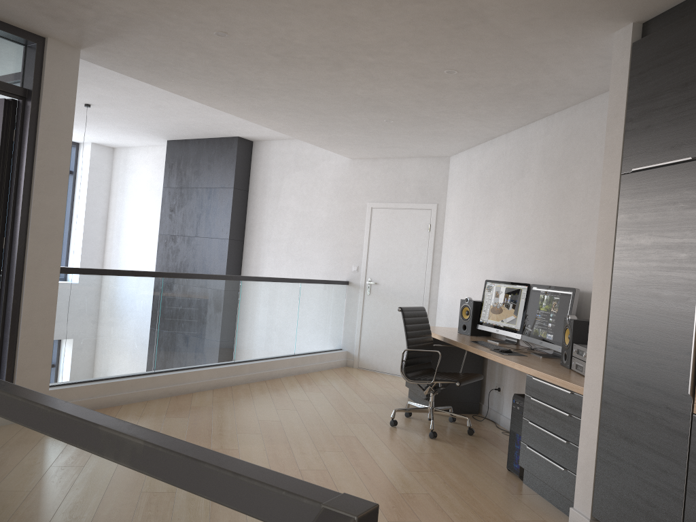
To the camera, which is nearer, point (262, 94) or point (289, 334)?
point (262, 94)

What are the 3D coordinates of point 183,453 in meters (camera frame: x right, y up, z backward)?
(-0.24, -0.28, -0.89)

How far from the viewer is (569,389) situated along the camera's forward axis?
342cm

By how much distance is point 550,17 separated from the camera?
10.4ft

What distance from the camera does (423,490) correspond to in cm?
360

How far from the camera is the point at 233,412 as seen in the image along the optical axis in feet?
16.4

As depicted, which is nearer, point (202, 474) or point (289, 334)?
point (202, 474)

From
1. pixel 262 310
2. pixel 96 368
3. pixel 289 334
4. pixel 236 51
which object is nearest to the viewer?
pixel 236 51

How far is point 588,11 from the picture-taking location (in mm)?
3079

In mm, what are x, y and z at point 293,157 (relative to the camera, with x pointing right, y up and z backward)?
(-758, 1453, -8452)

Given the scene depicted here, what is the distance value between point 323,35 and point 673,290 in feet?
8.01

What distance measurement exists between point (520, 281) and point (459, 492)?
2.21m

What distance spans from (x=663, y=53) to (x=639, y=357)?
1.47 meters

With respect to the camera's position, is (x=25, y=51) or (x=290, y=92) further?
(x=290, y=92)

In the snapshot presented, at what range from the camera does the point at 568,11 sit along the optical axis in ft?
10.1

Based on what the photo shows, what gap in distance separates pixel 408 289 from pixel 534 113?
2.94 meters

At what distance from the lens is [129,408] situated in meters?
4.83

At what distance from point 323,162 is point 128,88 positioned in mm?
2687

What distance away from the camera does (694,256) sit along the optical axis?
8.57 ft

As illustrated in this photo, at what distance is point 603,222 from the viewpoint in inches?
128

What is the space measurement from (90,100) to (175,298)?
326 cm

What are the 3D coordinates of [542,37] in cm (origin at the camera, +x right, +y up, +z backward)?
(111, 128, -345)

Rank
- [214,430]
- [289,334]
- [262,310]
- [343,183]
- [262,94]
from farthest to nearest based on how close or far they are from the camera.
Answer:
[343,183]
[289,334]
[262,310]
[262,94]
[214,430]
